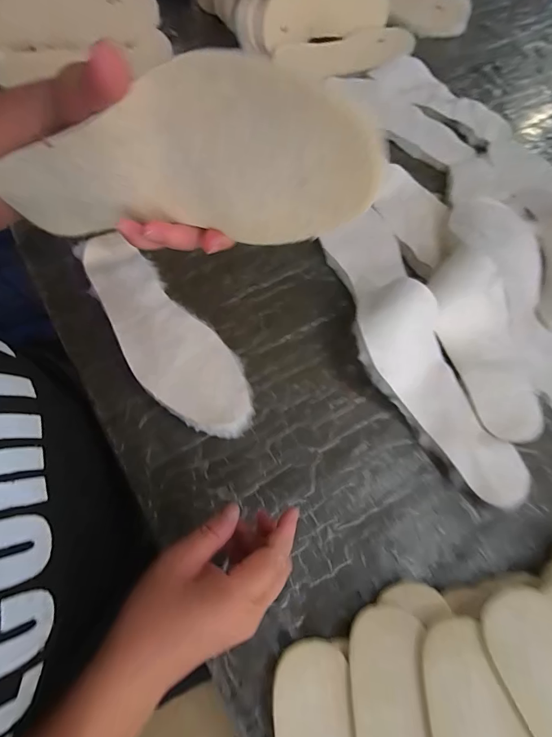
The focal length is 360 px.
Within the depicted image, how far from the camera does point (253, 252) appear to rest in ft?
1.550

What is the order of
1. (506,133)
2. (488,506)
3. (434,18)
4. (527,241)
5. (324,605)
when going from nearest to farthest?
1. (324,605)
2. (488,506)
3. (527,241)
4. (506,133)
5. (434,18)

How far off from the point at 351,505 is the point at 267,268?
0.300 meters

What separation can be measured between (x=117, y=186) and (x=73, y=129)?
0.037 metres

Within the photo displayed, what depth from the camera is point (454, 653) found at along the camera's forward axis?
27.3cm

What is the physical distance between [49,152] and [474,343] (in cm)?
41.6

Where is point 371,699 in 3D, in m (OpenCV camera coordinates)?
(0.072, 0.247, 0.271)

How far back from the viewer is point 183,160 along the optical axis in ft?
0.689

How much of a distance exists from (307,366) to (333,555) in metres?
0.192

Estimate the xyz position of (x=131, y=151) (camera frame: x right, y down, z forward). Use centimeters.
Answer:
(-8.3, -12.5, 20.8)

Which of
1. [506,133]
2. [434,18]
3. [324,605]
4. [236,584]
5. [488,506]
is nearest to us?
[236,584]

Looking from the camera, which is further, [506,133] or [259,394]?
[506,133]

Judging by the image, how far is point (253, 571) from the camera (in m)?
0.233

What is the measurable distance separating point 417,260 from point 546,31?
2.290 feet

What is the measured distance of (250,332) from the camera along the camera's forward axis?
430mm

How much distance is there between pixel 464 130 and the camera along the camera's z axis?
1.901 ft

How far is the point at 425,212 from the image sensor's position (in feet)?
1.620

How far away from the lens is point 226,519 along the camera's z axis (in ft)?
0.862

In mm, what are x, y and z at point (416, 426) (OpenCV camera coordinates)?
(147, 60, 378)

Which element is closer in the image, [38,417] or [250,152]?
[250,152]

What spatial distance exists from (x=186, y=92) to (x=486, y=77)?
0.772 metres

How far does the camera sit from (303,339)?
0.426m

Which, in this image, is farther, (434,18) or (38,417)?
(434,18)
